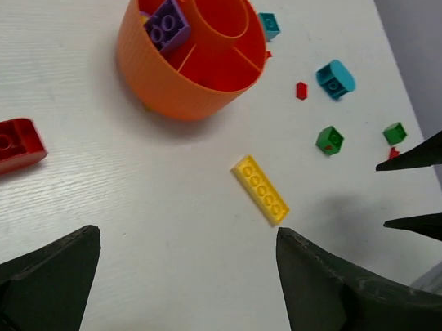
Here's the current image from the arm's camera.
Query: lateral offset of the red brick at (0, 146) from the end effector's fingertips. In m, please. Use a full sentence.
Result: Centering the tool tip on the red brick at (0, 146) calls for a sideways translation of 0.155 metres left.
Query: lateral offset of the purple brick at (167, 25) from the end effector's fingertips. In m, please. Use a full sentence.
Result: Centering the tool tip on the purple brick at (167, 25) calls for a sideways translation of 0.024 metres left.
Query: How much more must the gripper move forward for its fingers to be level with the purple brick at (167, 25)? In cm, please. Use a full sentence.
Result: The fingertips would draw even with the purple brick at (167, 25) after a forward move of 22.6 centimetres.
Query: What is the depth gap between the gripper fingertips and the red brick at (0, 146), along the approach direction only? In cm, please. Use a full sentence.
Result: In the gripper's forward direction, the gap from the tips to the red brick at (0, 146) measures 11.1 centimetres.
